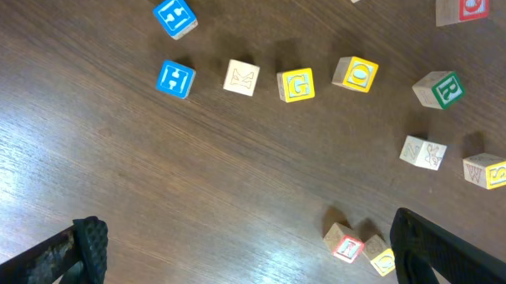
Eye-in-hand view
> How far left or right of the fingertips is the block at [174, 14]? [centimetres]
6 cm to the left.
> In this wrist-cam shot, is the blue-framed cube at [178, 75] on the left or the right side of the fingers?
Left.
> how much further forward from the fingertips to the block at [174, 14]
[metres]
Approximately 0.21 m.
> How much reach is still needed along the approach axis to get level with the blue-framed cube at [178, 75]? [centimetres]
Approximately 19 cm.
